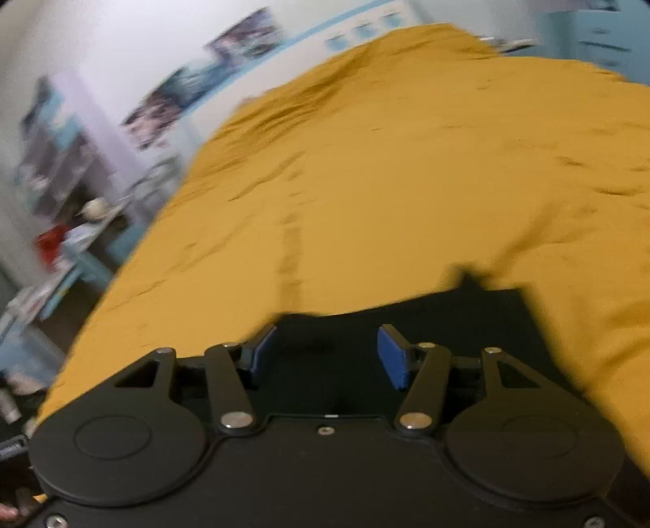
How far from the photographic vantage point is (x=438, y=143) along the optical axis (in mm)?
436

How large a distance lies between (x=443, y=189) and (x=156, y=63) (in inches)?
78.64

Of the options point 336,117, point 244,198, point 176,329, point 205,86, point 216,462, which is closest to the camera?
point 216,462

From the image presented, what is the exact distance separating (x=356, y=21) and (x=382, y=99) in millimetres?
886

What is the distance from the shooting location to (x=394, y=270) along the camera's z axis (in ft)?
0.93

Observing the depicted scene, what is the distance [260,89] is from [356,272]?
1640 mm

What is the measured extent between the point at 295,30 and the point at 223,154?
865 millimetres

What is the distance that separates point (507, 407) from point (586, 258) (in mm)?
181

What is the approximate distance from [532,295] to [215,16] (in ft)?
6.50

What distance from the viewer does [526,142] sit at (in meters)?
0.31

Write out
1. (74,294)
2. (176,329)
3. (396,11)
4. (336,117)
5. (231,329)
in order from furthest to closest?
(74,294) → (396,11) → (336,117) → (176,329) → (231,329)

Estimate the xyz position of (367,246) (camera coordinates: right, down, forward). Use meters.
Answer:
(0.048, -0.020, 0.332)

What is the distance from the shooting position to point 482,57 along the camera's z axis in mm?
840

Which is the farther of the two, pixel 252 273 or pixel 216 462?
pixel 252 273

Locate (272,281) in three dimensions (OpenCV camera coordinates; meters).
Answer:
(-0.065, 0.021, 0.382)

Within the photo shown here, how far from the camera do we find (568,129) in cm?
27.9

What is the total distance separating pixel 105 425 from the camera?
48mm

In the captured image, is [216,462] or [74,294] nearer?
[216,462]

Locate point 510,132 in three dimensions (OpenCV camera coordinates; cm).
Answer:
(26.8, -19.1, 34.7)

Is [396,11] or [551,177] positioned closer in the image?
[551,177]

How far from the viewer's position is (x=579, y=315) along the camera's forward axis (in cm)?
13.8

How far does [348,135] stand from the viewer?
0.72m

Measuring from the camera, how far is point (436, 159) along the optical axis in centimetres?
39.6
